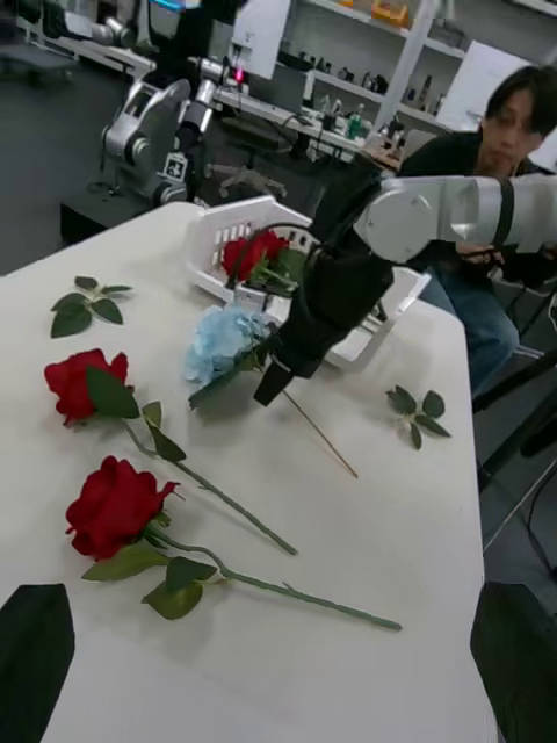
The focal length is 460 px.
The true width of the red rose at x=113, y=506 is 6 centimetres.
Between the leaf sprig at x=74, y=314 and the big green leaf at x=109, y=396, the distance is 23 centimetres.
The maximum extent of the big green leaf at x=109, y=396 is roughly 6 centimetres.
